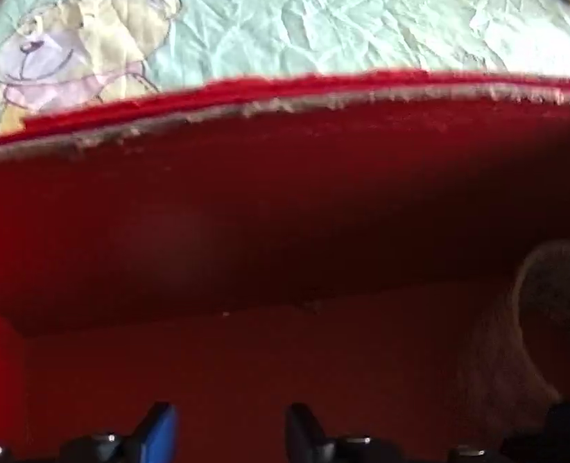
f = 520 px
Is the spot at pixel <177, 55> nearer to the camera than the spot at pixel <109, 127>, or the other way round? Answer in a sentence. That would be the spot at pixel <109, 127>.
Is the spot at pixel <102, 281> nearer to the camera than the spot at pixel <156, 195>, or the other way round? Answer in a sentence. That would be the spot at pixel <156, 195>.
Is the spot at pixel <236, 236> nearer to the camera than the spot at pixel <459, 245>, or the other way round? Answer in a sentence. That would be the spot at pixel <236, 236>.
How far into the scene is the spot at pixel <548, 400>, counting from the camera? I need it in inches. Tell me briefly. Looks like 6.7 inches.
